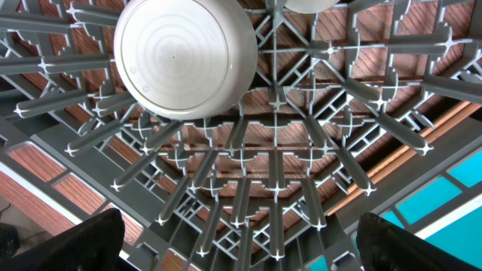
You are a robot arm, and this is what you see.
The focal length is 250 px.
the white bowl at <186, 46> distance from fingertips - 0.131 metres
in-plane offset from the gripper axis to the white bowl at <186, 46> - 0.039 metres left, 0.053 metres up
